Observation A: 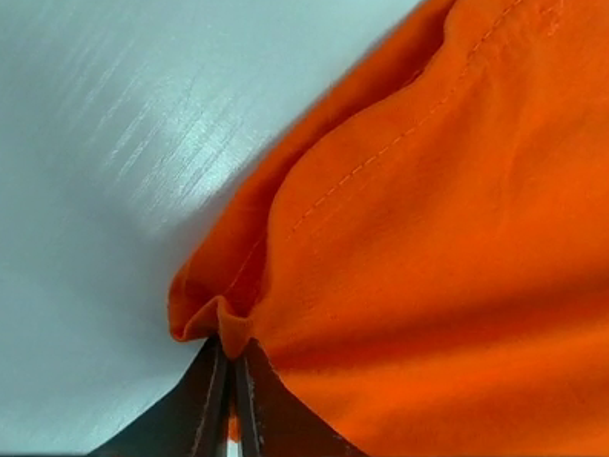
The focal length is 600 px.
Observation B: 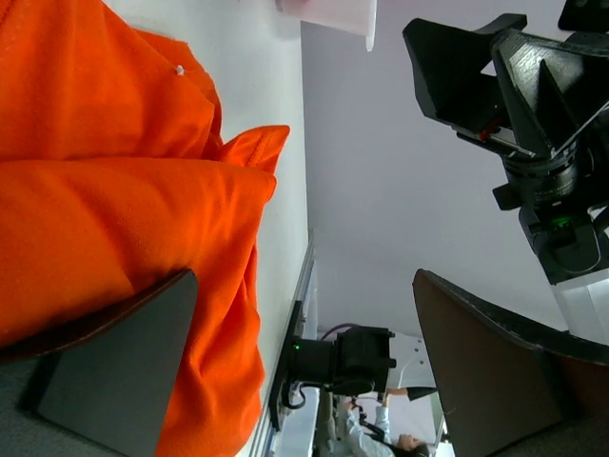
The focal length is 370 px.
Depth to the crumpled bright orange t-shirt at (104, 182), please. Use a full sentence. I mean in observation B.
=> Looking through the camera, the crumpled bright orange t-shirt at (104, 182) is about 10.2 centimetres away.
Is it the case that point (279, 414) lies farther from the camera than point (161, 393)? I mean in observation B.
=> Yes.
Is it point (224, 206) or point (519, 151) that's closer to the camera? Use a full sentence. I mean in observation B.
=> From the camera's viewpoint, the closer of point (224, 206) and point (519, 151) is point (224, 206).
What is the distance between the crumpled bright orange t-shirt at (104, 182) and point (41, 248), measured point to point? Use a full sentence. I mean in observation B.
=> The actual distance between the crumpled bright orange t-shirt at (104, 182) and point (41, 248) is close to 2.5 centimetres.
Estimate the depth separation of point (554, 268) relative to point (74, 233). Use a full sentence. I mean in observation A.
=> The additional distance from the camera to point (554, 268), beyond point (74, 233), is 3.9 centimetres.
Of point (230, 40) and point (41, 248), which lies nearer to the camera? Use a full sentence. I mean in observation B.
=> Checking point (230, 40) against point (41, 248), the one with less depth is point (41, 248).
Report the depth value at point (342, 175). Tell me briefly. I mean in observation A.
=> Point (342, 175) lies at roughly 14.6 centimetres from the camera.
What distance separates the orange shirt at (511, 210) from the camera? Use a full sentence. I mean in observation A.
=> The scene depth at the orange shirt at (511, 210) is 16.1 centimetres.
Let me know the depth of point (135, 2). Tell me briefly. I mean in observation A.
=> Point (135, 2) appears at a camera distance of 12.5 centimetres.
